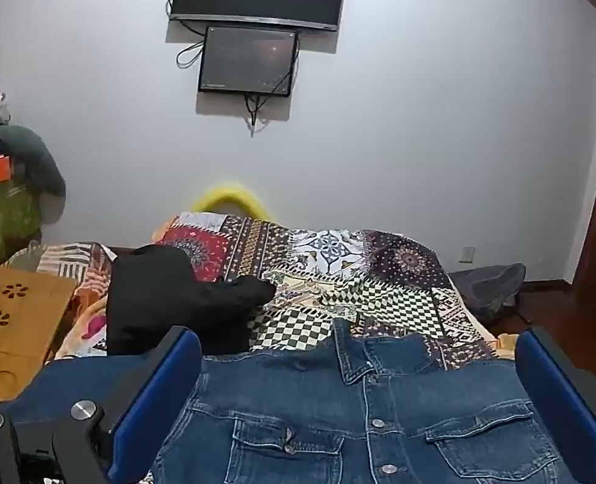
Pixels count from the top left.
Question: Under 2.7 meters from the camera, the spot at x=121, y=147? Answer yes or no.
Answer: Yes.

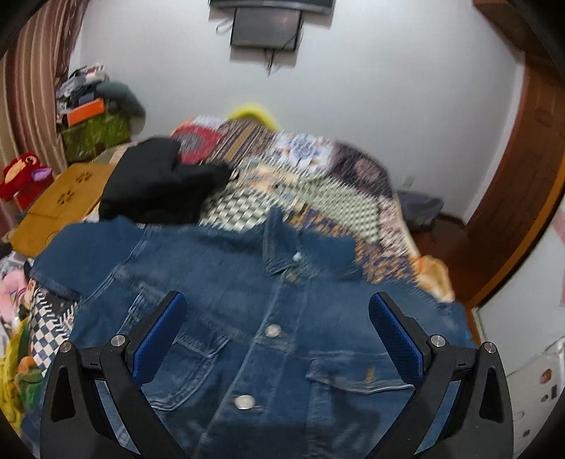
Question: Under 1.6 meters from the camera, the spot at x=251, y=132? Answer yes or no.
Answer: Yes.

